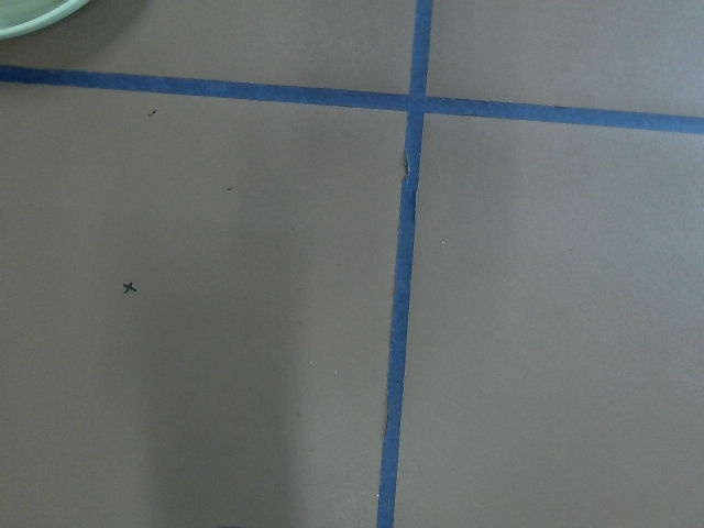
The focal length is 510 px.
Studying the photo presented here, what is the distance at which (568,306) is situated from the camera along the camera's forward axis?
0.316 meters

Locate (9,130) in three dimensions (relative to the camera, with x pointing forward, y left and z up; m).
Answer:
(0.307, 0.209, 0.080)

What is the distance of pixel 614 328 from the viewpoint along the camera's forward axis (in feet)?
1.039

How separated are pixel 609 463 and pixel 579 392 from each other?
5.0cm

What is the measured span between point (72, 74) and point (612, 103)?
33.0 cm

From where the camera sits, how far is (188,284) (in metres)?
0.312

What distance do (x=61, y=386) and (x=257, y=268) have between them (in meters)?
0.141

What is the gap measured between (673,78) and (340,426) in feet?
0.978

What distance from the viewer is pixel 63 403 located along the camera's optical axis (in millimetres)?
312

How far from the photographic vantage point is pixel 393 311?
31.4cm

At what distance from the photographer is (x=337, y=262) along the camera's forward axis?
313 millimetres

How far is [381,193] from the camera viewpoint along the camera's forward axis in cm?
31.2

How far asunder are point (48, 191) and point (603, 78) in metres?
0.346

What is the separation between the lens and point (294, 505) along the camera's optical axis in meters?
0.315

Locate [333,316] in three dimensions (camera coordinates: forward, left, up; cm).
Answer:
(31.3, 1.2, -3.3)

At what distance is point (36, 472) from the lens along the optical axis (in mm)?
312

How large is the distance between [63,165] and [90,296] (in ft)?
0.267

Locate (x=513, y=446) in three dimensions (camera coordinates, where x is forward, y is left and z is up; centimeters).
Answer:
(31.7, -9.9, -11.4)
